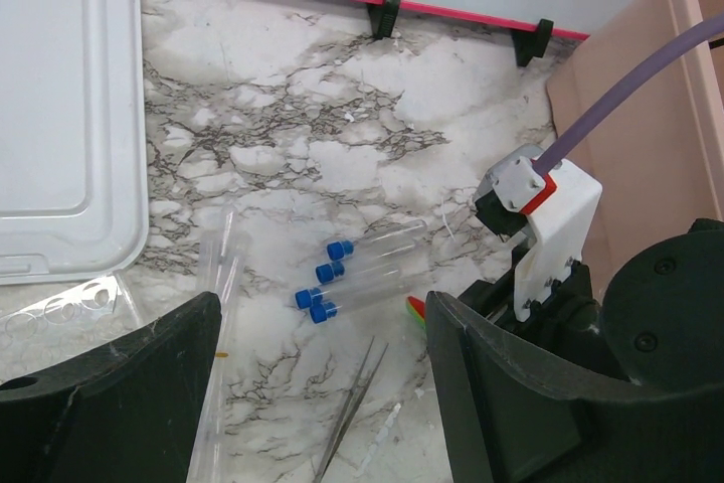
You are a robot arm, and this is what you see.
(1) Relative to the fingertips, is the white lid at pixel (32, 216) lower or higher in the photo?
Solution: higher
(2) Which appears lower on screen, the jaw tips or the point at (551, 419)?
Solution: the point at (551, 419)
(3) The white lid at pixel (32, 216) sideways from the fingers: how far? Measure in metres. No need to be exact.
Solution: 0.18 metres left
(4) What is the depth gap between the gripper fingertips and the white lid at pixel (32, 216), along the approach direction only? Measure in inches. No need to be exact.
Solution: roughly 4 inches
